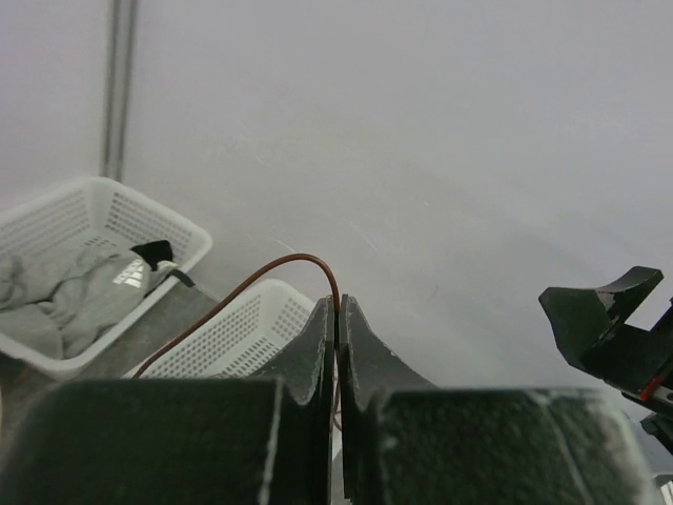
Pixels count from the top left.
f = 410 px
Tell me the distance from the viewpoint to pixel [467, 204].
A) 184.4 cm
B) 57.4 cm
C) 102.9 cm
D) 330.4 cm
B
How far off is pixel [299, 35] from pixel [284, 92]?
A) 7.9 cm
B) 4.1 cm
A
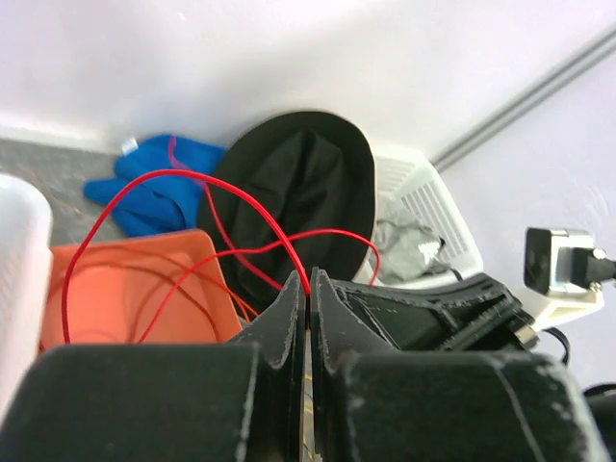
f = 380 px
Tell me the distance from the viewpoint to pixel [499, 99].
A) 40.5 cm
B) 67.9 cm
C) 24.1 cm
B
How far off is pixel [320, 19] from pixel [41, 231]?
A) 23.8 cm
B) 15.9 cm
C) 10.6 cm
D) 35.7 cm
D
